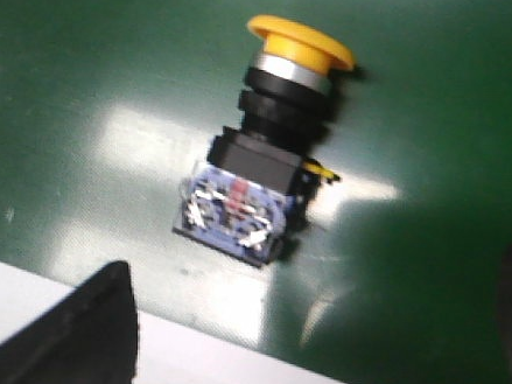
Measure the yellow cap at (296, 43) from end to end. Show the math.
Actual size ≈ 3.7 cm
Opposite edges: (247, 23), (354, 66)
Size in pixels = √((354 - 247)² + (66 - 23)²) = 115 px
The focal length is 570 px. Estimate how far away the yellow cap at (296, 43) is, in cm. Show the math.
Distance = focal length · actual size / size in pixels = 570 · 3.7 / 115 = 18.3 cm
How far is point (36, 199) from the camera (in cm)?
20.8
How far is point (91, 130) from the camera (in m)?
0.209
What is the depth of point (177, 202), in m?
0.203
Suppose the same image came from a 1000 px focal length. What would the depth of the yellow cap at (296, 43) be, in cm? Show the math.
Distance = focal length · actual size / size in pixels = 1000 · 3.7 / 115 = 32.2 cm
